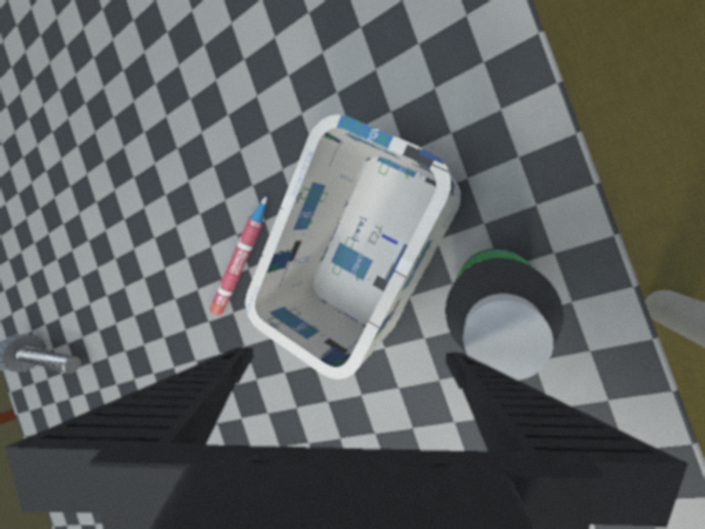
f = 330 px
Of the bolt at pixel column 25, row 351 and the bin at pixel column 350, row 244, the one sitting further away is the bolt.
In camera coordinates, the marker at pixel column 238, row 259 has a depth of 31.3 centimeters.
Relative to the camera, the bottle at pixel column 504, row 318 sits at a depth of 12.2 centimeters.
